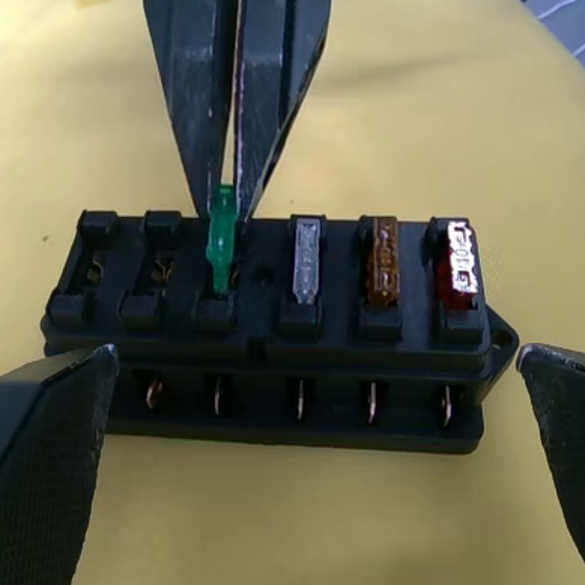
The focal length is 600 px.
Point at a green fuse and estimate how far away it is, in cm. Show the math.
Pixel: (218, 241)
Endpoints: (216, 292), (226, 184)
Span in the image = √((226 - 216)² + (292 - 184)²) = 108 px
Real span ≈ 2.3 cm
Depth = focal length · real span / span in the image = 600 · 2.3 / 108 = 12.8 cm
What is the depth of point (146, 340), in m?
0.122
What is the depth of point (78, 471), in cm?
8.3
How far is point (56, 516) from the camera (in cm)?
7.4
